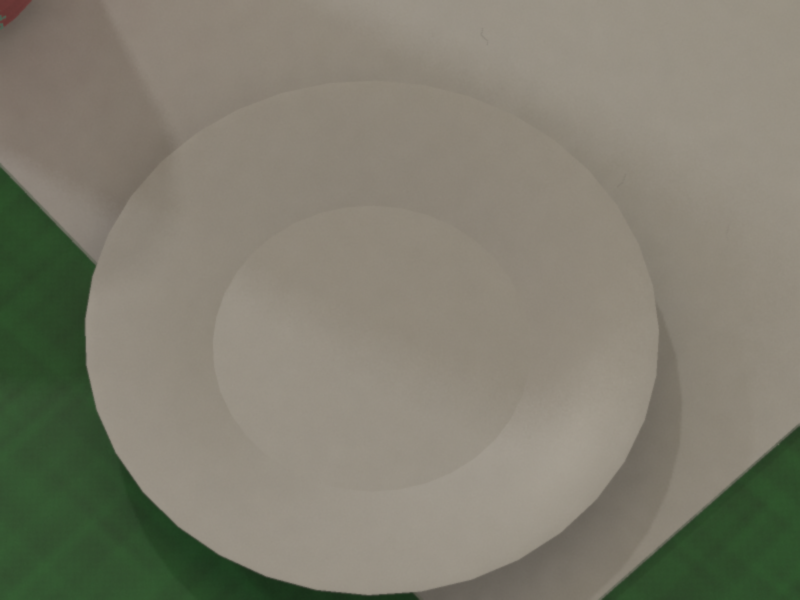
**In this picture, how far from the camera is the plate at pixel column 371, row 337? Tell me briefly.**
Close to 79.1 cm.

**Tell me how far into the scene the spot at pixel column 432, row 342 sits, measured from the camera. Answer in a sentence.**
I'd say 79.1 cm.

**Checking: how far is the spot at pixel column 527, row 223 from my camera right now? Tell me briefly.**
About 80.2 cm.

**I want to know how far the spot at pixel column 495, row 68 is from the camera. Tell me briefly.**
About 83.7 cm from the camera.

